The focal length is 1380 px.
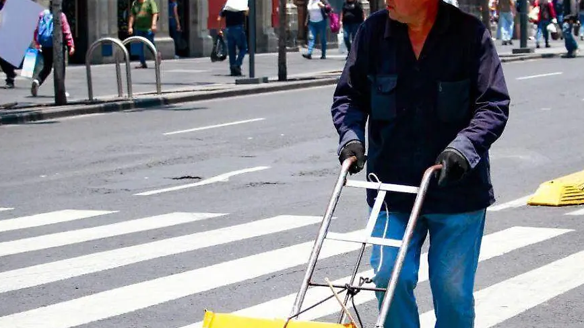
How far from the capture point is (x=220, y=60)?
112ft

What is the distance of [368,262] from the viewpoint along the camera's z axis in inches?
353

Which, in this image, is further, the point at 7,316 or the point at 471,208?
the point at 7,316

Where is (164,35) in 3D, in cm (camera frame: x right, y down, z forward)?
(-319, -323, 3460)

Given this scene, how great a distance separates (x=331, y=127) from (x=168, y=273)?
9427 mm

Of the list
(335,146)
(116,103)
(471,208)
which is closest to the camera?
(471,208)

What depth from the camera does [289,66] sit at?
3176 centimetres

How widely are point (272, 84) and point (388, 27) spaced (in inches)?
786

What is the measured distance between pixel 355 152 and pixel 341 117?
323 millimetres

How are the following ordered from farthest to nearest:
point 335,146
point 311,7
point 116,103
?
point 311,7, point 116,103, point 335,146

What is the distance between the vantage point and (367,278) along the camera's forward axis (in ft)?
17.1

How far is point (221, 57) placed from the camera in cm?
3374

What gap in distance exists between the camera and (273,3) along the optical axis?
3964cm

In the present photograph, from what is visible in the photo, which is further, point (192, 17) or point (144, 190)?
point (192, 17)

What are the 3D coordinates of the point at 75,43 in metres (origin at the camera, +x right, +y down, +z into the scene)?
(-5.07, -2.83, 32.32)

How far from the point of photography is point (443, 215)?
5.52m

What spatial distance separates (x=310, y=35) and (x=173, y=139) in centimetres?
1845

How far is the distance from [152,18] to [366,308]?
78.5 ft

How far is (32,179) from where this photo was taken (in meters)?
13.5

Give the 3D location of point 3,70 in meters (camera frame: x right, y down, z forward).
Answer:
(-5.47, -1.78, 26.20)

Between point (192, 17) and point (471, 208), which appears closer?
point (471, 208)

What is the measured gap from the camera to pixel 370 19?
5608mm

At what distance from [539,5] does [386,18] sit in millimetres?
35501
